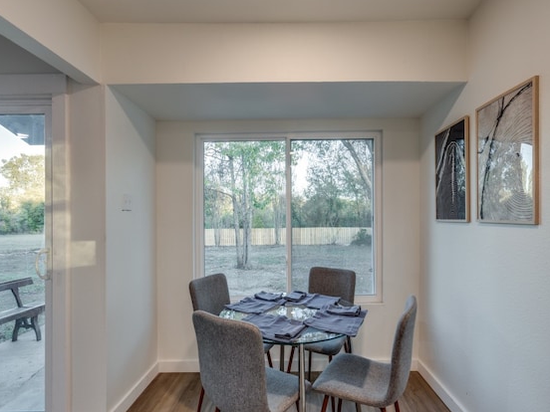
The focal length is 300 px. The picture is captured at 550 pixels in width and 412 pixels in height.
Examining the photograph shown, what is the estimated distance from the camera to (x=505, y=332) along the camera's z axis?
59.2 inches

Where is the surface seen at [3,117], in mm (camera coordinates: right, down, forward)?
(-1798, -583, 2118)

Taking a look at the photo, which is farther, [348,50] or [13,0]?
[348,50]

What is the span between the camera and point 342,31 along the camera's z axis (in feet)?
6.55

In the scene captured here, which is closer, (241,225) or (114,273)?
(114,273)

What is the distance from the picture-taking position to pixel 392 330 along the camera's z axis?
2.65 m

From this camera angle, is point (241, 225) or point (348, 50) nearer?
point (348, 50)

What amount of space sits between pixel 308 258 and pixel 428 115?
162cm

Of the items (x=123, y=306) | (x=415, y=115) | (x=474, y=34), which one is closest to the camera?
(x=474, y=34)

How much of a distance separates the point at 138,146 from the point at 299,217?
4.85 ft

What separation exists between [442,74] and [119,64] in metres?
2.13

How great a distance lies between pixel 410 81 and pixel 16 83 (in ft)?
8.40

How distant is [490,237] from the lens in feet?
5.39

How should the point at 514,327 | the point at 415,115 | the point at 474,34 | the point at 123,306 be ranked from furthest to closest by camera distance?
the point at 415,115 > the point at 123,306 > the point at 474,34 > the point at 514,327

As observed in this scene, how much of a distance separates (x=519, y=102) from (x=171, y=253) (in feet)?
8.86

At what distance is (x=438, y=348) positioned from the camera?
222cm

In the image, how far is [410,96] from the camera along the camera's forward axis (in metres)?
2.19

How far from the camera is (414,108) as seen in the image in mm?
2457

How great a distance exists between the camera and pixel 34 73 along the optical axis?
2.06m

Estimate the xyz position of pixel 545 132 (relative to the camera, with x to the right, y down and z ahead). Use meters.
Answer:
(1.20, -0.32, 1.28)

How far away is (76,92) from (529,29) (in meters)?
2.60

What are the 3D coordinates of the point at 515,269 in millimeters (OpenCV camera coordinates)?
(1218, 321, 1446)

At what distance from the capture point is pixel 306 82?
1.99 m
